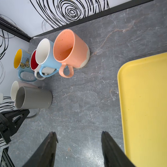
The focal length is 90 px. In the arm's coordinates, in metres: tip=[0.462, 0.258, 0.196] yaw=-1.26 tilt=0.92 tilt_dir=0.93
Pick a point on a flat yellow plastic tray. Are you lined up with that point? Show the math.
Flat yellow plastic tray: pixel (164, 101)
Spot straight below the gripper: (121, 118)
Gap right in the image ≈ 0.088 m
Gap up in the image ≈ 0.036 m
Image right, in the arm's axes = (cos(yaw), sin(yaw)) = (cos(-1.26), sin(-1.26)) = (0.306, -0.952)
Image up, in the arm's axes = (-sin(yaw), cos(yaw)) = (0.952, 0.306)
Move = gap right · image right + gap up · image up = 0.088 · (0.306, -0.952) + 0.036 · (0.952, 0.306) = (0.061, -0.073) m
New position = tip + move = (0.462, 0.258) + (0.061, -0.073) = (0.523, 0.185) m
Distance to move = √(0.061² + (-0.073)²) = 0.095 m
Lined up (within 0.02 m)? 0.095 ≥ 0.02, so no
